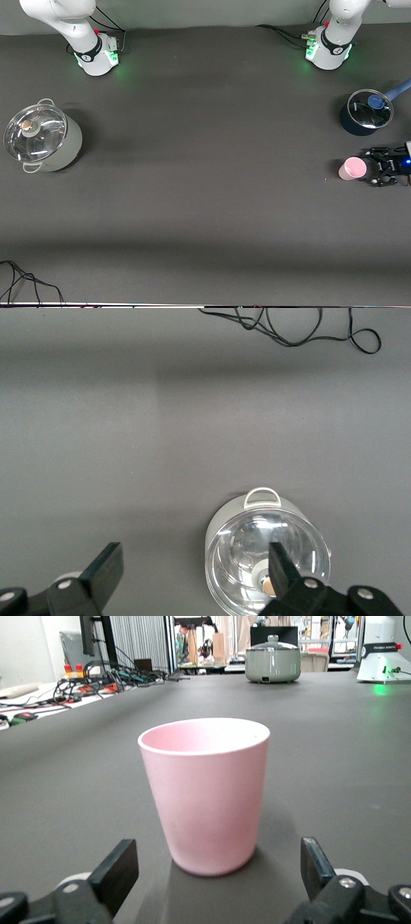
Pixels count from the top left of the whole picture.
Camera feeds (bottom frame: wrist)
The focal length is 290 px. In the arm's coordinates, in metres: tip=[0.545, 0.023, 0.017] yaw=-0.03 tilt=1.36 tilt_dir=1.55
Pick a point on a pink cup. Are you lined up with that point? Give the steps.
Pink cup: at (205, 792)
Going straight down, the gripper lands at: (220, 858)
Offset right in the picture ≈ -0.005 m
Offset up in the picture ≈ -0.007 m, ignoring height (the point only appears above the landing spot because of the viewpoint)
Picture right, in the arm's axes = (cos(yaw), sin(yaw)) = (cos(-0.03), sin(-0.03)) = (1.000, -0.030)
Picture up, in the arm's axes = (-sin(yaw), cos(yaw)) = (0.030, 1.000)
Move = offset right · picture right + offset up · picture up = -0.005 · (1.000, -0.030) + (-0.007) · (0.030, 1.000) = (-0.005, -0.007) m
New position = tip + move = (0.545, 0.023) + (-0.005, -0.007) = (0.540, 0.016) m
Distance to move = √((-0.005)² + (-0.007)²) = 0.009 m
Lined up (within 0.02 m)? 0.009 < 0.02, so yes
